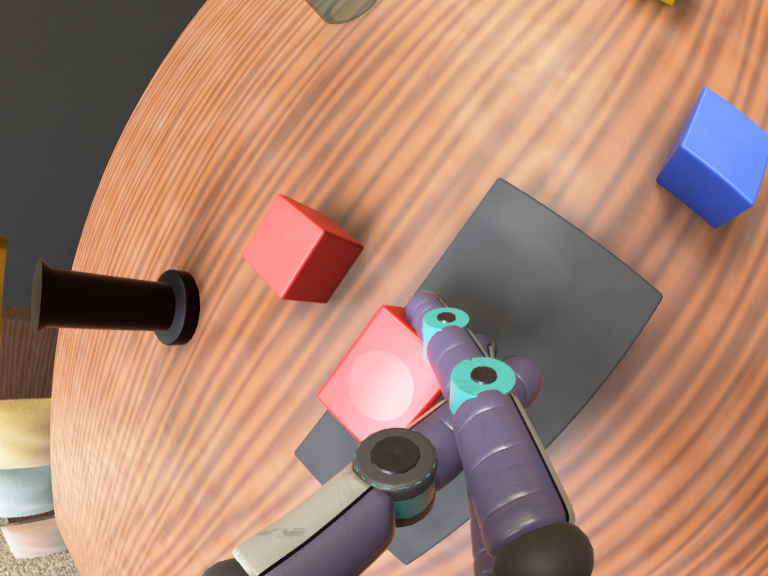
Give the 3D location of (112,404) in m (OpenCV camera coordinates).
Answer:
(-0.368, 0.158, 0.357)

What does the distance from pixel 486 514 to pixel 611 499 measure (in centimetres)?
15.6

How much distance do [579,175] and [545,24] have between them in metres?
0.12

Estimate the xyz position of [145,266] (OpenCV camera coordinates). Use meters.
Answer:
(-0.266, -0.024, 0.328)

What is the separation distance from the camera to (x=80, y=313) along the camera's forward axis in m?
0.18

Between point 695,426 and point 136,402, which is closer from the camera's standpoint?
point 695,426

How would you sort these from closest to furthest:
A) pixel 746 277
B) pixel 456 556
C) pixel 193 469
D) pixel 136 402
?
pixel 746 277
pixel 456 556
pixel 193 469
pixel 136 402

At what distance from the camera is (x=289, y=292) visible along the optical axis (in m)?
0.18

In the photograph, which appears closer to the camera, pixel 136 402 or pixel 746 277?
pixel 746 277

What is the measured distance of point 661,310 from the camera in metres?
0.14

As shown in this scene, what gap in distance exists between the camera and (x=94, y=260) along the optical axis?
1.371ft

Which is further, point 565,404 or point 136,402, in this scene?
point 136,402

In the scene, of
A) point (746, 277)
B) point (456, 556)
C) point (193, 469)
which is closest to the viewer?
point (746, 277)

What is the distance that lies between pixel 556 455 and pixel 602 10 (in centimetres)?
28.3

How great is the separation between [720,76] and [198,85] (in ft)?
1.63

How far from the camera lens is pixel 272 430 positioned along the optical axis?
229 millimetres

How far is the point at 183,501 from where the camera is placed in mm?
277

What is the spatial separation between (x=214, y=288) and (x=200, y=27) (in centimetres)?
42.1

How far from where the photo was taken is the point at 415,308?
11.3cm

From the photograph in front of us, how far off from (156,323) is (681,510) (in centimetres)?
39.0

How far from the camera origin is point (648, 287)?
0.373 ft

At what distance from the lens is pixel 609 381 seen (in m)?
0.14

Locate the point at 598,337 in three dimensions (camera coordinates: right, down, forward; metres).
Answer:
(0.086, 0.020, 0.122)
